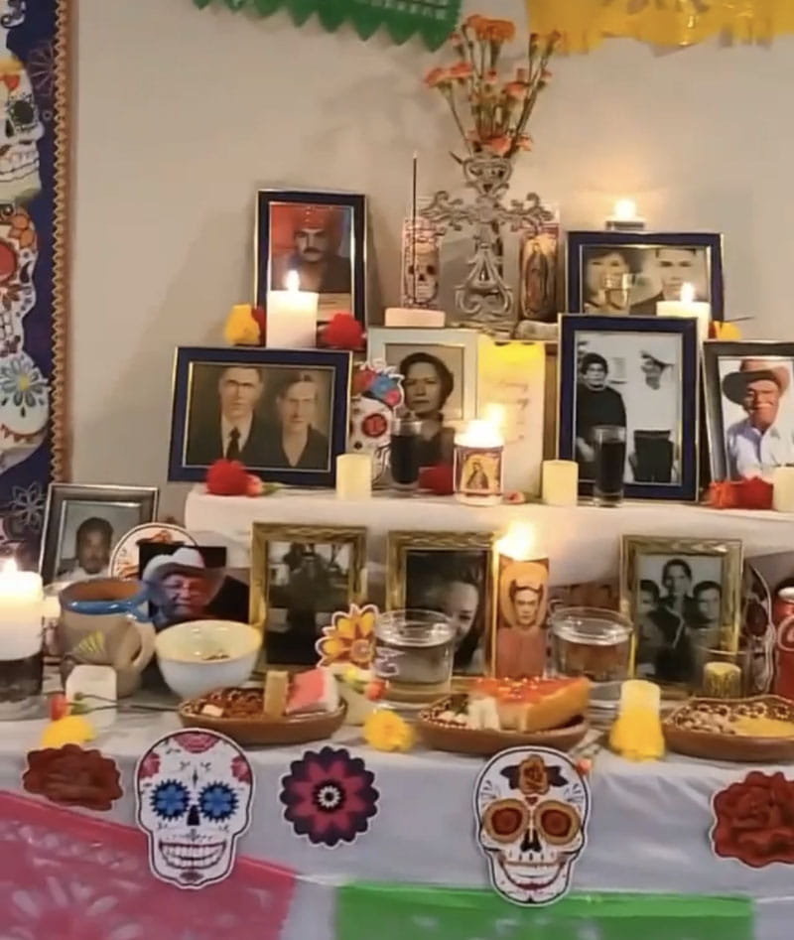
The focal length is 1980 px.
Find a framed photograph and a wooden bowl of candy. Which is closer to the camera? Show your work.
Framed photograph: at (631, 401), depth ≈ 245.7 cm
Wooden bowl of candy: at (271, 711), depth ≈ 221.2 cm
Comparison: 221.2 < 245.7
Closer to the camera: wooden bowl of candy
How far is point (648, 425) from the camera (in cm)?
245.2
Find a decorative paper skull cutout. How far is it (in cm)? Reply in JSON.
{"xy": [532, 823], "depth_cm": 215.1}
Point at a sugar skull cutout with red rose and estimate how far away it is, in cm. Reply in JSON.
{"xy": [193, 806], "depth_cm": 217.4}
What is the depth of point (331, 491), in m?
2.439
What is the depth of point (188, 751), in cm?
217.7
